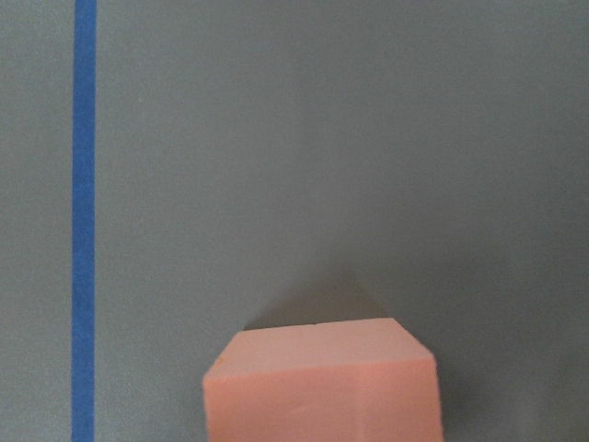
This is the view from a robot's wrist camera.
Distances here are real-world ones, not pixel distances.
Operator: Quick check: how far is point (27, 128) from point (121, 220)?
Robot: ~0.06 m
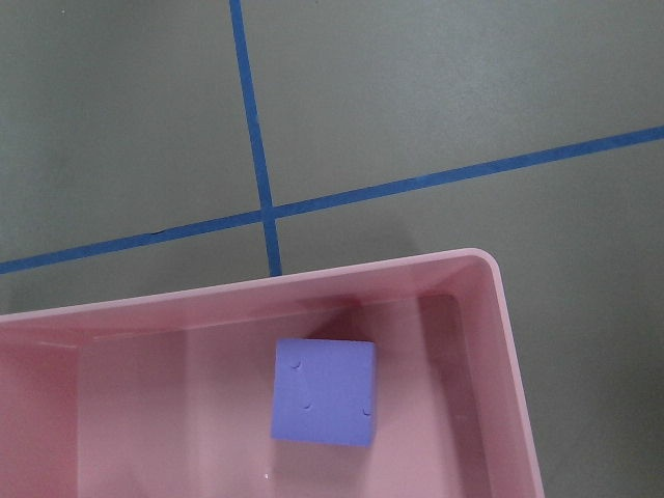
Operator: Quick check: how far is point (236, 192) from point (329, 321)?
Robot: ~0.13 m
